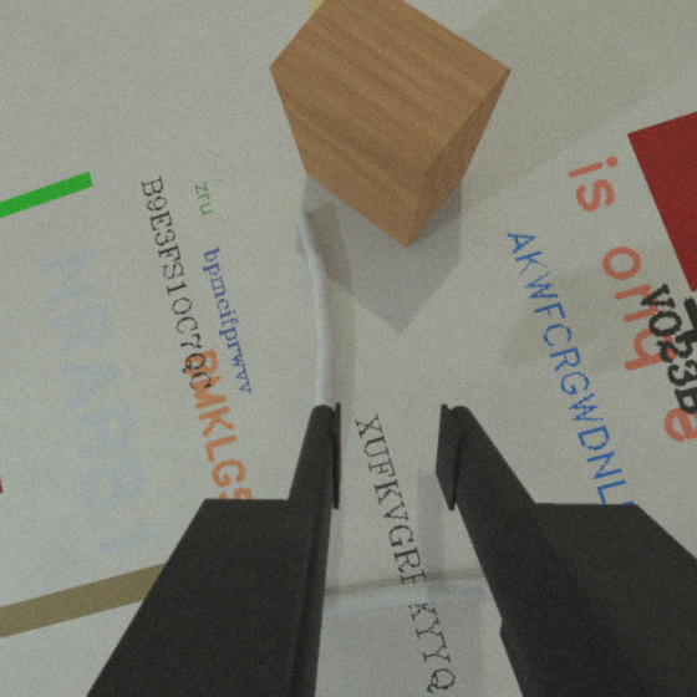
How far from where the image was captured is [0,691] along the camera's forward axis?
12.9 cm

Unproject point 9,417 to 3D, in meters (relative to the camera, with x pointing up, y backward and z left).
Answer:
(-0.029, -0.138, 0.142)

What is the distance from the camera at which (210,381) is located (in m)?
0.132

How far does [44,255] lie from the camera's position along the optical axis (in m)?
0.143

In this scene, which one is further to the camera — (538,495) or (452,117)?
(538,495)

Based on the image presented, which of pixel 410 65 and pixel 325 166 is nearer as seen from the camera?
pixel 410 65

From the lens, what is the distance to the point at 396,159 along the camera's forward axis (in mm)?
84

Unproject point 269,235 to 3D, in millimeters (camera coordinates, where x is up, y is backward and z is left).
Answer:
(46, -135, 32)

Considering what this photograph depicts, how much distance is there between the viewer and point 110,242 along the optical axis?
0.141 meters

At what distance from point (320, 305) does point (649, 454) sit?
0.425ft

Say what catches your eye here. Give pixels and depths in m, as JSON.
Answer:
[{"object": "block", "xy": [386, 107], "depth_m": 0.084}]

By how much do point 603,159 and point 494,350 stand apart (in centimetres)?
8.5

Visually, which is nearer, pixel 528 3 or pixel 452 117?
pixel 452 117

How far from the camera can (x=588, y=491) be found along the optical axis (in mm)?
118

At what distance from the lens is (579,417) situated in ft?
0.393

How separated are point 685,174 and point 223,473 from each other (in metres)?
0.209

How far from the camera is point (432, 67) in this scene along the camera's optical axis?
84mm

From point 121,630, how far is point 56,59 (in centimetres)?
24.6
